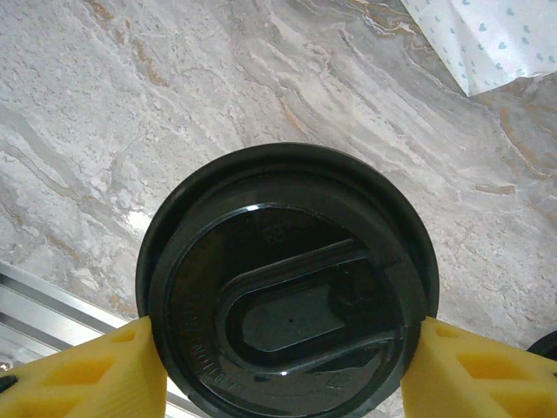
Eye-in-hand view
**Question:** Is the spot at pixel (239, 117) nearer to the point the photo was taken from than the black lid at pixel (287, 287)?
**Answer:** no

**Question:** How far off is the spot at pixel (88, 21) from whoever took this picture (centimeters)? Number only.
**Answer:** 21.6

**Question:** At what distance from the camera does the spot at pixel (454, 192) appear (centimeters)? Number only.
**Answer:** 21.7

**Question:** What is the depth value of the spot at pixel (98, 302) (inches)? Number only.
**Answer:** 9.8

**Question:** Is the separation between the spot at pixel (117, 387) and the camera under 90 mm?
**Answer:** yes

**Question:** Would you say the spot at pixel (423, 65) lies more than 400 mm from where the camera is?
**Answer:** no

